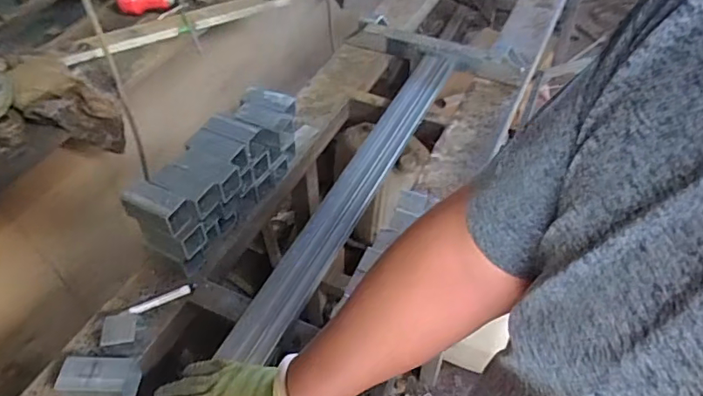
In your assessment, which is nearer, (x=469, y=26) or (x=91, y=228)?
(x=91, y=228)

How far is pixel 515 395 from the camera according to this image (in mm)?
364

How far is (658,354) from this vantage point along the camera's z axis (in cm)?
24.0

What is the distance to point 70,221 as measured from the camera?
4.264 feet

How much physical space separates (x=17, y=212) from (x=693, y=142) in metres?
1.314

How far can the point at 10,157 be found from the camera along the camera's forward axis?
1.028 m

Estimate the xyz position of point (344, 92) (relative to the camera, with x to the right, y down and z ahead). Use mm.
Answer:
(-15, -206, 1044)

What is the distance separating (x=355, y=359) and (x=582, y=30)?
95.69 inches

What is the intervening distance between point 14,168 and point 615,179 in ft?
3.670

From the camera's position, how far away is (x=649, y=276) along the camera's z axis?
0.819ft

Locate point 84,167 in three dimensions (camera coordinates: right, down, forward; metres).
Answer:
(-0.640, -0.072, 1.275)

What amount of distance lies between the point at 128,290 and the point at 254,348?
23.0 centimetres

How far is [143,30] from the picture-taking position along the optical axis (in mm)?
1250

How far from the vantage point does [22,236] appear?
121.8 centimetres

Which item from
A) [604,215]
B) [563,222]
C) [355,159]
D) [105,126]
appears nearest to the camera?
[604,215]

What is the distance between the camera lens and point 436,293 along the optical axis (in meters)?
0.445

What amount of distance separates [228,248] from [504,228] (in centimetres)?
52.7

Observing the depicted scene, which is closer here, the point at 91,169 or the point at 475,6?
the point at 91,169

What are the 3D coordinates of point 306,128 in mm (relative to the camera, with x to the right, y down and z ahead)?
(-81, -126, 966)

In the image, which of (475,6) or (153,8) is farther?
(475,6)

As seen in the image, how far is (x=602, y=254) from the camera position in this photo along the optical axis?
27.0 centimetres

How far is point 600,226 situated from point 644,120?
57mm

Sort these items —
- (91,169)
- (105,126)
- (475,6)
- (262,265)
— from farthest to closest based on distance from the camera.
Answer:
1. (475,6)
2. (262,265)
3. (91,169)
4. (105,126)
